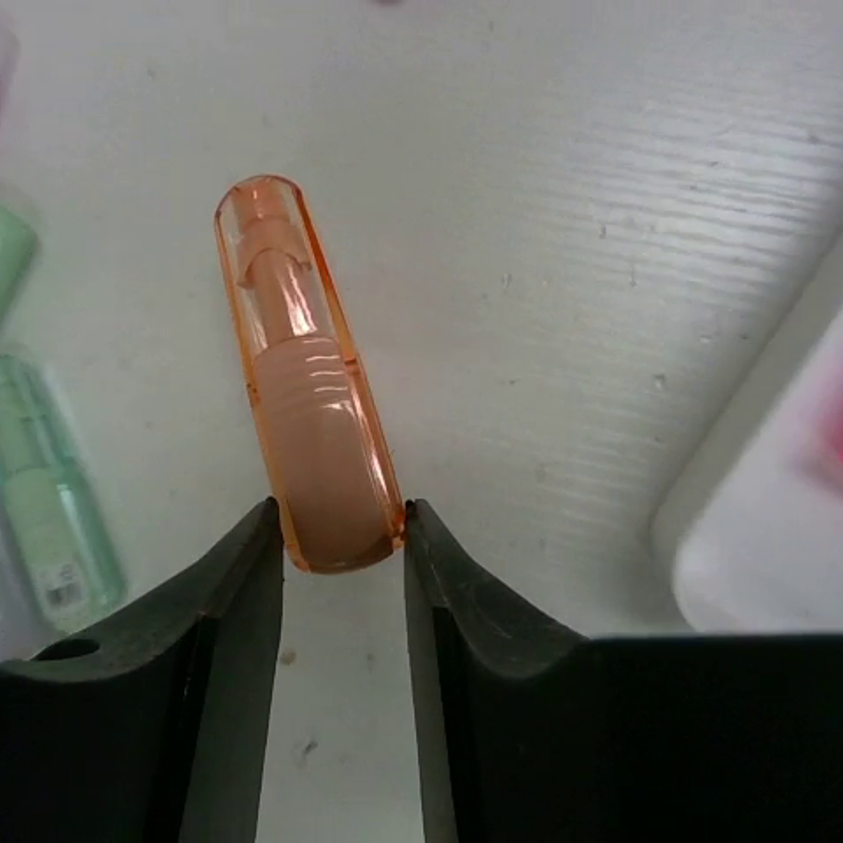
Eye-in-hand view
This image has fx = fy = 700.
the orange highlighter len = 0.09 m
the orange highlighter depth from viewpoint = 0.14 m
